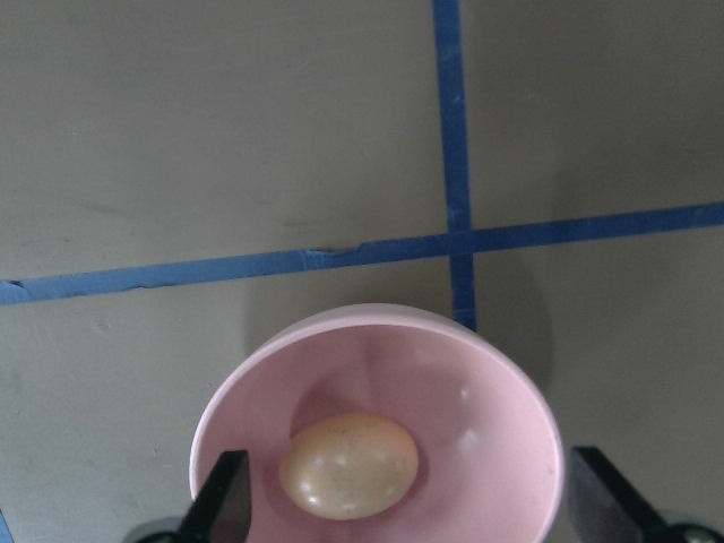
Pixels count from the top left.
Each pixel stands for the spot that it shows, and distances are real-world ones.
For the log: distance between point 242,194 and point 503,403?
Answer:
about 13.2 cm
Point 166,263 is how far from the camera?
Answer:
about 22.1 cm
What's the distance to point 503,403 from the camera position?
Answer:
about 20.1 cm
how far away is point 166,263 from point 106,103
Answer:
about 6.6 cm
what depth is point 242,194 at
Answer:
about 21.2 cm
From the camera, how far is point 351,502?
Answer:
about 21.4 cm
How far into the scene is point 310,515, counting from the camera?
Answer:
about 23.5 cm
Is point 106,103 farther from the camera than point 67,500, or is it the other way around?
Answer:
point 67,500
